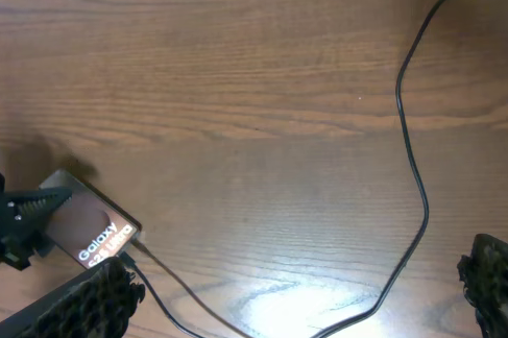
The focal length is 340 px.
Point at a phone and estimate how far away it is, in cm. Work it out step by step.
Location: (93, 230)
Edge pixels: (59, 245), (101, 194)
Span in the image = √((101 − 59)² + (245 − 194)²) = 66 px
Actual span ≈ 9.5 cm
Depth = focal length × actual span ÷ span in the image = 340 × 9.5 ÷ 66 = 48.9 cm
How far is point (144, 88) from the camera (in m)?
0.482
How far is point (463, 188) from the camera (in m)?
0.377
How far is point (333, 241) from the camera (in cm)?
40.5
